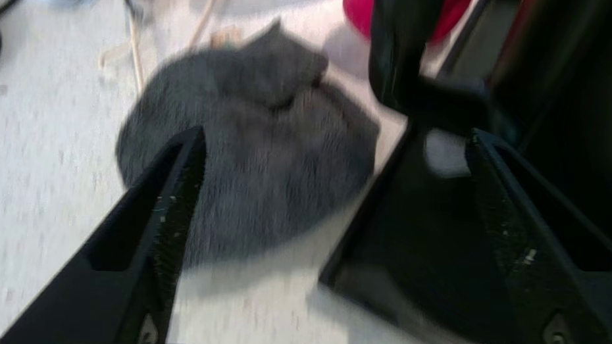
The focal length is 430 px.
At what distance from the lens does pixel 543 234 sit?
0.291 ft

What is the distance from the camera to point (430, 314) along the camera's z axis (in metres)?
0.186

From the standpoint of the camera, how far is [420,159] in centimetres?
22.7

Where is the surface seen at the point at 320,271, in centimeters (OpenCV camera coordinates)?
(0.7, 4.8, 20.3)

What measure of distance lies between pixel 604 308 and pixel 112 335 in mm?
82

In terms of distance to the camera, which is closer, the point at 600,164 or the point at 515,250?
the point at 515,250

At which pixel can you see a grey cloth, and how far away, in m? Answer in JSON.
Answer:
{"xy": [248, 143], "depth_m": 0.188}

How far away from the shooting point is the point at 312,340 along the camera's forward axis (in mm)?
188

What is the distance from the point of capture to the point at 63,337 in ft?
0.214

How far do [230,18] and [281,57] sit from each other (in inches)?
3.70

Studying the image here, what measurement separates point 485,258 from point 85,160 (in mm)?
237

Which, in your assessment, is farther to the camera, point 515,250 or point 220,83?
point 220,83

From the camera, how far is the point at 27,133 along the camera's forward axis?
0.937 feet

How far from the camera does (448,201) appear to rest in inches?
8.35

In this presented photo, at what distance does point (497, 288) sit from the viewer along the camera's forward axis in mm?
189

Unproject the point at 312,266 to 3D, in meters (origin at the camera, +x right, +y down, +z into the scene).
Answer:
(0.003, 0.046, 0.205)

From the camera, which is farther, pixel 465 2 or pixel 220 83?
pixel 465 2
